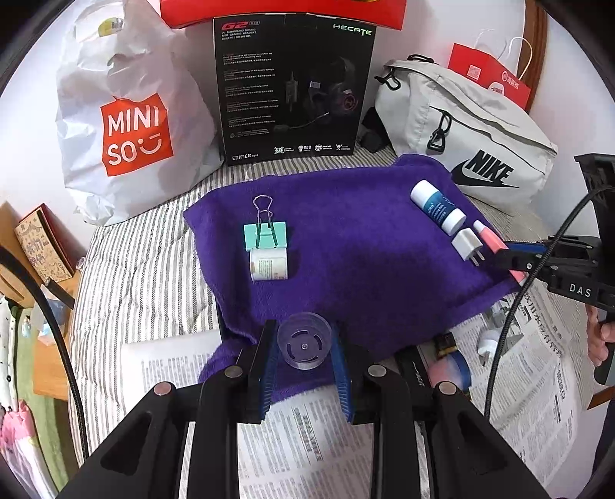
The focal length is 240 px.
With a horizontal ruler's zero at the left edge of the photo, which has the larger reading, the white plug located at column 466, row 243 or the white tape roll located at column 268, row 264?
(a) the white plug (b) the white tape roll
a
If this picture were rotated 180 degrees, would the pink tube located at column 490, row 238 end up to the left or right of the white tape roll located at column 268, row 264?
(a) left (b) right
a
